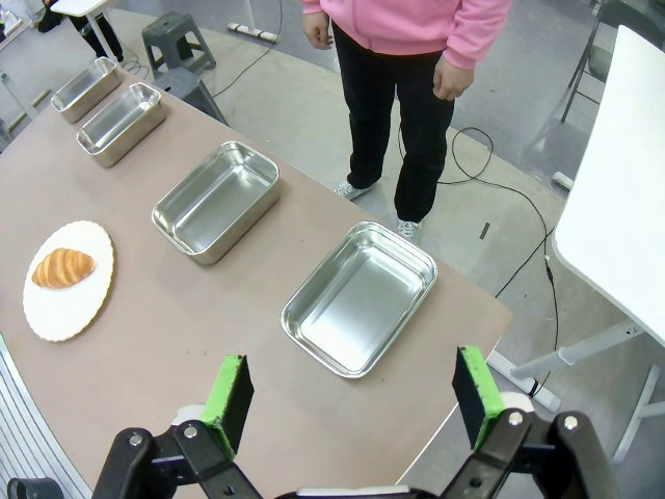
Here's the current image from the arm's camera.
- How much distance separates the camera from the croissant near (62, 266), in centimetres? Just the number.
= 51
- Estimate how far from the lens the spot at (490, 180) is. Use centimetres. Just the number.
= 165
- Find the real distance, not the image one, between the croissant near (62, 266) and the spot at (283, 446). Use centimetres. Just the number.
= 45
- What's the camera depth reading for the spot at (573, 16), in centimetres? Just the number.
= 235
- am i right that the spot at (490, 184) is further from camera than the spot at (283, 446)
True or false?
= true
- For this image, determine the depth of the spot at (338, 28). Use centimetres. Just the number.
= 87
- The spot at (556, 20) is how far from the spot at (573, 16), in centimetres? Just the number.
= 29
